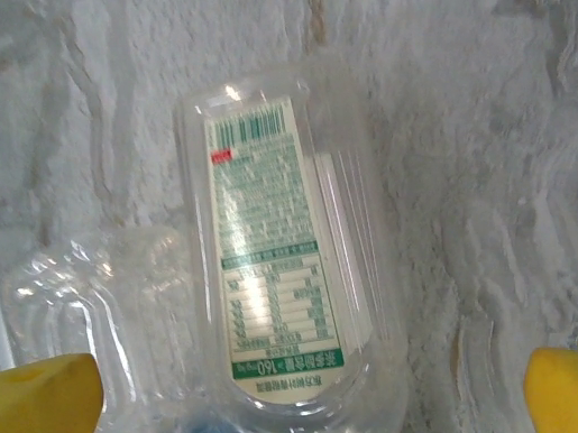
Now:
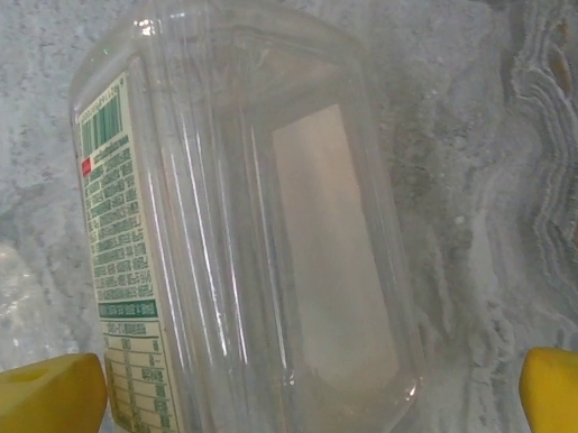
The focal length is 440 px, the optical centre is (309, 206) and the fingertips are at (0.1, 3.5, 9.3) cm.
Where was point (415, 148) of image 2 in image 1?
[474, 144]
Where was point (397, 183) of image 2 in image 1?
[462, 175]
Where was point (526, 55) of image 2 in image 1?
[570, 52]
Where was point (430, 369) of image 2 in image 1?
[508, 335]
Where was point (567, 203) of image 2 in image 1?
out of view
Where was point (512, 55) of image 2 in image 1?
[556, 54]
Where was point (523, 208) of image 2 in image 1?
out of view
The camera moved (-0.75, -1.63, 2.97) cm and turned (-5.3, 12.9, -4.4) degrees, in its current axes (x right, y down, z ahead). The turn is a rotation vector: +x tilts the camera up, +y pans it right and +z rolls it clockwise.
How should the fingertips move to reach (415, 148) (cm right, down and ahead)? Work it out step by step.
Match in image 1: (474, 144)
Lens distortion: small
With the camera's turn undone = (474, 144) rotated by (5.3, -12.9, 4.4) degrees = (375, 115)
Disparity in x = 375 - 415 = -40 px
Pixels from centre = 375 - 309 = 66 px
Depth = (focal length * move right - pixels from centre * move ahead) / disparity = (440 * (-0.75) - 66 * 2.97) / (-40) = (-330 - 196.02) / (-40) = -526.02 / (-40) = 13.2 cm
Right of the camera = (x - centre x) * depth / focal length = (415 - 309) * 13.2 / 440 = 3.2 cm
Down from the camera = (y - centre y) * depth / focal length = (148 - 206) * 13.2 / 440 = -1.7 cm
Offset = (right, down, depth) - fingertips = (3.2, -1.7, 13.2) - (0.1, 3.5, 9.3) = (3.1, -5.2, 3.9) cm
Would the fingertips close on that exact spot? no
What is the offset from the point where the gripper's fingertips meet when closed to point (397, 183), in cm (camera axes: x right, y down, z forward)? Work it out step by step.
Match in image 1: (462, 175)
Lens distortion: small
With the camera's turn undone = (462, 175) rotated by (5.3, -12.9, 4.4) degrees = (362, 144)
Disparity in y = 144 - 183 = -39 px
Pixels from centre = 144 - 206 = -62 px
Depth = (focal length * move down - pixels from centre * move ahead) / disparity = (440 * (-1.63) - (-62) * 2.97) / (-39) = (-717.2 - (-184.14)) / (-39) = -533.06 / (-39) = 13.7 cm
Right of the camera = (x - centre x) * depth / focal length = (397 - 309) * 13.7 / 440 = 2.7 cm
Down from the camera = (y - centre y) * depth / focal length = (183 - 206) * 13.7 / 440 = -0.7 cm
Offset = (right, down, depth) - fingertips = (2.7, -0.7, 13.7) - (0.1, 3.5, 9.3) = (2.6, -4.2, 4.4) cm
Would the fingertips close on that exact spot? no
